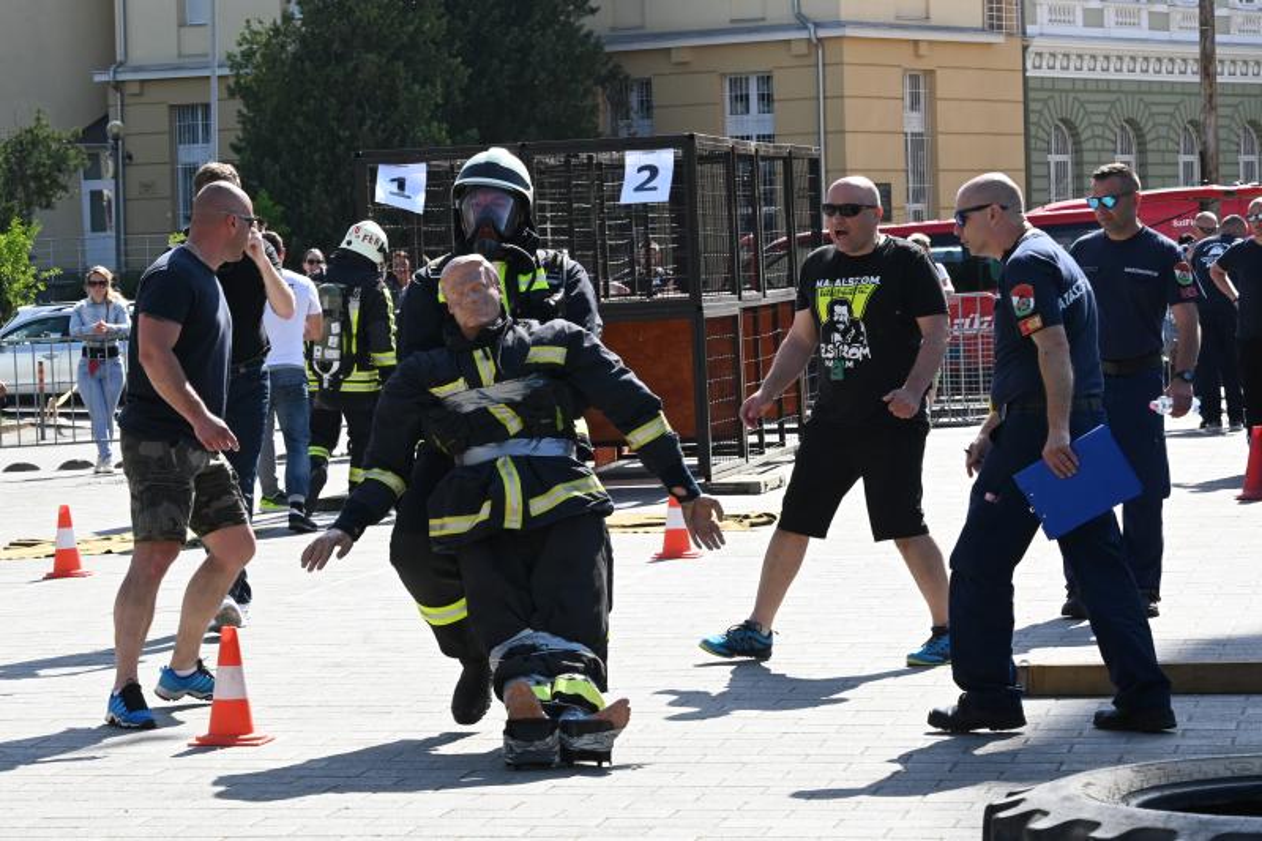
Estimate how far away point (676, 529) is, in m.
13.164
